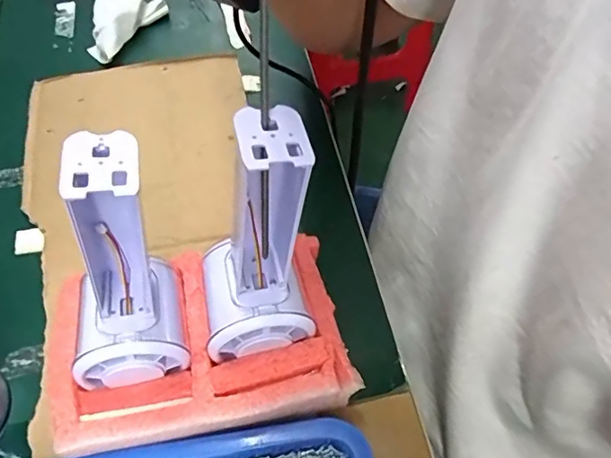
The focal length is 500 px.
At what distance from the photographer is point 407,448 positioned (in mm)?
287

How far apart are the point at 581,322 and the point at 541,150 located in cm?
8.5

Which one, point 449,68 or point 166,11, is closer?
point 449,68

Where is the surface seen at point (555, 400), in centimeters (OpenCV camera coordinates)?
(14.2, 9.7, 29.0)

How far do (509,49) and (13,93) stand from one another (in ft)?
1.32

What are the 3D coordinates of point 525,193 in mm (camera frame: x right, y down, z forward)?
(113, -18, 262)

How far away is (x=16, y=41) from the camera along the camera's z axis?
0.47 m

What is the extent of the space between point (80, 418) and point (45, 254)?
0.458 feet

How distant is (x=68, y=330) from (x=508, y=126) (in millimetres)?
262

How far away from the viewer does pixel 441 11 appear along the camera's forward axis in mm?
352

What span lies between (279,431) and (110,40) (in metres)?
0.37

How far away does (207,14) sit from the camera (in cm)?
49.7

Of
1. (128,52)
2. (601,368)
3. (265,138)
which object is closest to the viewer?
(265,138)

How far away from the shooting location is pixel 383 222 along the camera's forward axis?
16.71 inches

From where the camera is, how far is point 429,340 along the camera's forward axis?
395 millimetres

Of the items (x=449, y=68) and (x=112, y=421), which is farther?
(x=449, y=68)

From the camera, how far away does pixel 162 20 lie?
1.588ft

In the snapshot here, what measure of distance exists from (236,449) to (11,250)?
0.720 ft

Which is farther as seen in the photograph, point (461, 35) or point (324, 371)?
point (461, 35)

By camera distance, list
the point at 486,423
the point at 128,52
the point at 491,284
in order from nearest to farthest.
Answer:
the point at 491,284 → the point at 486,423 → the point at 128,52

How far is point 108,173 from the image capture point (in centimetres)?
17.6

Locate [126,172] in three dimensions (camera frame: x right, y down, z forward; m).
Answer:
(-0.065, -0.020, 0.178)

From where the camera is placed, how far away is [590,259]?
23.4 cm
